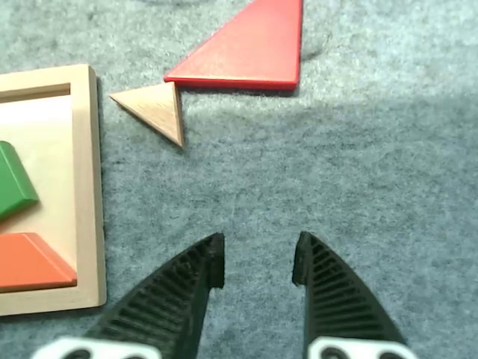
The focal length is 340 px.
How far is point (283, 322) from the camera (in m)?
0.16
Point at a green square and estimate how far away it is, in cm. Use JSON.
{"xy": [19, 196], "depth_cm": 16.3}
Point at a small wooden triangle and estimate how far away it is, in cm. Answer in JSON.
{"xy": [154, 105], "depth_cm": 16.8}
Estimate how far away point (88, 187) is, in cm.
16.6
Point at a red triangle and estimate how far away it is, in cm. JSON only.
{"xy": [252, 52], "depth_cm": 17.1}
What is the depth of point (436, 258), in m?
0.16
